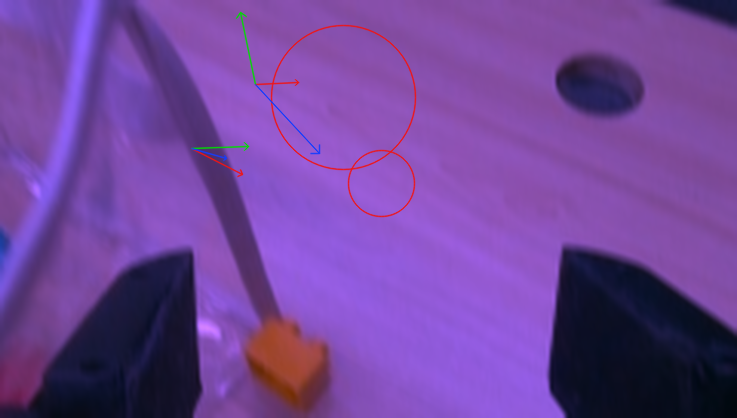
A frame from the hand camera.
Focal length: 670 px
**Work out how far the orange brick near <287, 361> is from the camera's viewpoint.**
roughly 272 mm

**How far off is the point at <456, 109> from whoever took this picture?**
roughly 391 mm

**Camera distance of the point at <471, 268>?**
roughly 333 mm

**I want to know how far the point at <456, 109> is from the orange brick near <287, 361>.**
roughly 188 mm

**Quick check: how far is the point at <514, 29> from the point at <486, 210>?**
roughly 139 mm

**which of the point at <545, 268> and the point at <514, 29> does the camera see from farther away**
the point at <514, 29>

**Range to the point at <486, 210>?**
roughly 352 mm

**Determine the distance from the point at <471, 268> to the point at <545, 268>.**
roughly 36 mm

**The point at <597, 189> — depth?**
roughly 360 mm

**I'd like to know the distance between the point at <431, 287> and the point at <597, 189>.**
roughly 106 mm

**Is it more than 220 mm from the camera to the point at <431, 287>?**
yes

